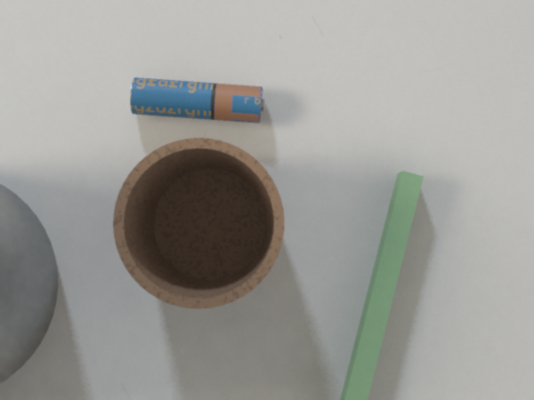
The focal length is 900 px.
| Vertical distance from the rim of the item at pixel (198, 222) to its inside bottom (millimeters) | 52 mm |
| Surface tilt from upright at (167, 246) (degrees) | 90° |
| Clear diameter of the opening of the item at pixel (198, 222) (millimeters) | 50 mm |
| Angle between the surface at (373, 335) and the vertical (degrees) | 90° |
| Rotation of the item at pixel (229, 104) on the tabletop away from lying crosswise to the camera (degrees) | 4° |
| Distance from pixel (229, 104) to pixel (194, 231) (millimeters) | 51 mm |
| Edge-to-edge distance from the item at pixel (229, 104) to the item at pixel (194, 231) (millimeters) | 15 mm |
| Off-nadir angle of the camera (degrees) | 2° |
